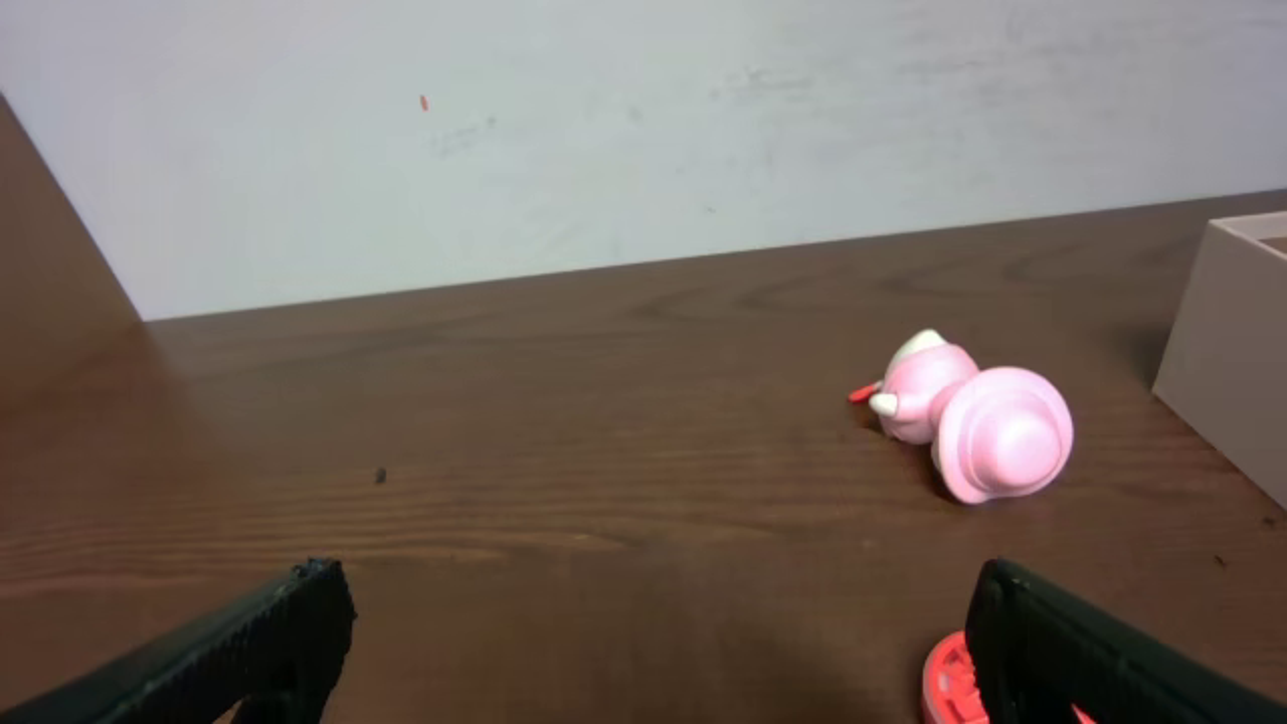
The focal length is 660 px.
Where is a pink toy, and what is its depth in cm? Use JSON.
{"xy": [994, 421], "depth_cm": 29.3}
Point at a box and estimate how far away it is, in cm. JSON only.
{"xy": [1221, 375], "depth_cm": 32.6}
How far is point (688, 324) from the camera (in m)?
0.509
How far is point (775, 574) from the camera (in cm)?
30.0
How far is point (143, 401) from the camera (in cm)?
52.8
